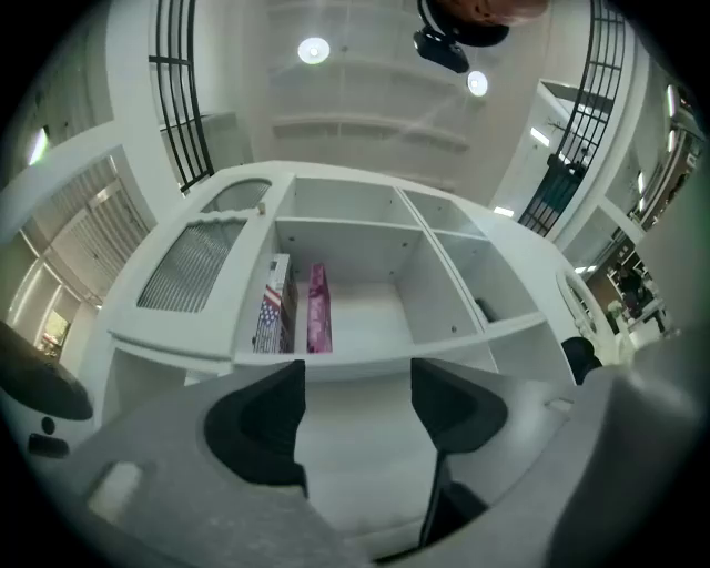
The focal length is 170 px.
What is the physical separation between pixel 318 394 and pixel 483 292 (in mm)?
620

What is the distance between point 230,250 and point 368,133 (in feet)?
14.209

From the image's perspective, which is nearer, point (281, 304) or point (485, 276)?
point (281, 304)

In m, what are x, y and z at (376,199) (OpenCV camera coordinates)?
(0.080, -0.335, 0.655)

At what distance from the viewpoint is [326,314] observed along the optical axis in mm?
343

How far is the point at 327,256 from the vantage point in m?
0.472

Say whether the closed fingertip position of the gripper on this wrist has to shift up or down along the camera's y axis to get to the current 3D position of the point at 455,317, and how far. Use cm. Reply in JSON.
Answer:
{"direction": "down", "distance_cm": 2.7}

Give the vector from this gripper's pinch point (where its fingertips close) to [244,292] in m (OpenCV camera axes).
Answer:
(-0.177, -0.034, 0.112)

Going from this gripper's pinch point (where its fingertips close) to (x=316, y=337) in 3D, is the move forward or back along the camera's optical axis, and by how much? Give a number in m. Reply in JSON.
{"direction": "forward", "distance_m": 0.178}

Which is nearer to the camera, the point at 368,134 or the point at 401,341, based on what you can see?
the point at 401,341

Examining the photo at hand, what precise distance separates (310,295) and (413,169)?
4.775 metres

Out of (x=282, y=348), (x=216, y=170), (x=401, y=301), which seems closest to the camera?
(x=282, y=348)

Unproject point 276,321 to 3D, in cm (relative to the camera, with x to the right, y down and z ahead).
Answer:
(-14.6, 7.6, 28.1)

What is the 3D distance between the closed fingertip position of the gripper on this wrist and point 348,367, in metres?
0.145

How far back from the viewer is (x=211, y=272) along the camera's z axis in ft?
0.770

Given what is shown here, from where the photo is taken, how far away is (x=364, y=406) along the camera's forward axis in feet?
1.192

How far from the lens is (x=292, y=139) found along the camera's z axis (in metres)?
2.932

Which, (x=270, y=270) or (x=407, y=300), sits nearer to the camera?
(x=270, y=270)

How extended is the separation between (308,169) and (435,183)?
397.4 centimetres

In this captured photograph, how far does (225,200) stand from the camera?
386 mm

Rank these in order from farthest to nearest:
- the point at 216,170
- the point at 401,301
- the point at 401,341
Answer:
1. the point at 216,170
2. the point at 401,301
3. the point at 401,341

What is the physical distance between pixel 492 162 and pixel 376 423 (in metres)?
5.761

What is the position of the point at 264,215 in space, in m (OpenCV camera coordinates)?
(-0.214, -0.148, 0.344)

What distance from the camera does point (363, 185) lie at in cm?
60.7

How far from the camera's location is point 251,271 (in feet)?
0.808

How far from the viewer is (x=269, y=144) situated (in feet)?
9.220

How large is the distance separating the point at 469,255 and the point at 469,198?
5.227m
